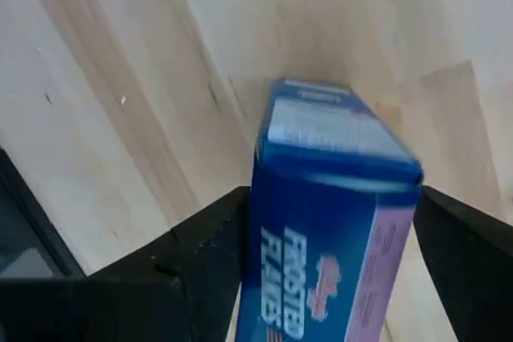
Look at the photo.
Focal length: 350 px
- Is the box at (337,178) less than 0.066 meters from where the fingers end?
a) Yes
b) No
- a) Yes
